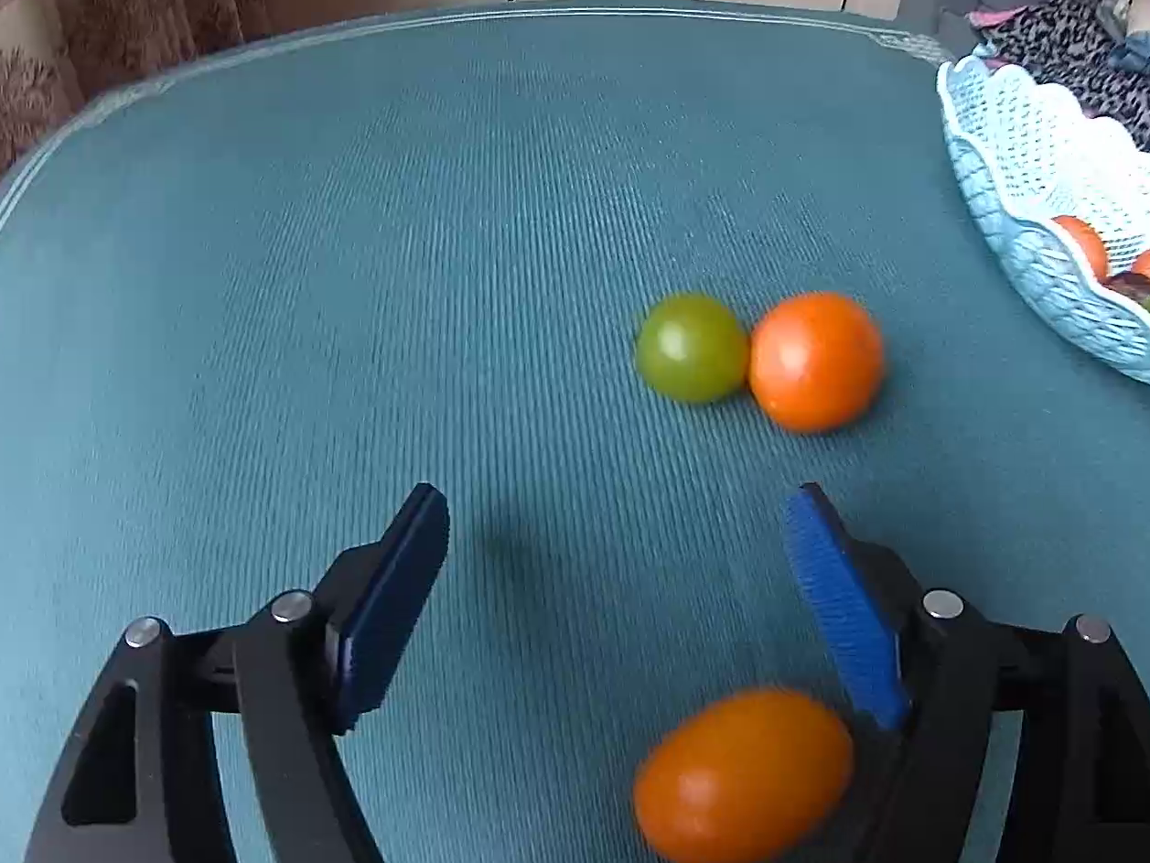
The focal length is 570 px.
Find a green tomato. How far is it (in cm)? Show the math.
Location: (692, 353)
Endpoints: (637, 339), (747, 355)
Size in pixels = sqrt((747 - 637)^2 + (355 - 339)^2) = 111 px
True size: about 2.9 cm
Distance from the camera = focal length * true size / size in pixels = 570 * 2.9 / 111 = 14.9 cm
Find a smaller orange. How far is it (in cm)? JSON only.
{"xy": [1078, 229], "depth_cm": 17.8}
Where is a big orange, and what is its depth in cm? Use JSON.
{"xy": [819, 365], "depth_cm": 13.6}
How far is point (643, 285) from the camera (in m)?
0.185
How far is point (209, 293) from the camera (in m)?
0.165
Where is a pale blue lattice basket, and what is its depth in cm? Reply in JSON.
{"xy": [1027, 155], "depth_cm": 24.6}
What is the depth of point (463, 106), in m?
0.251
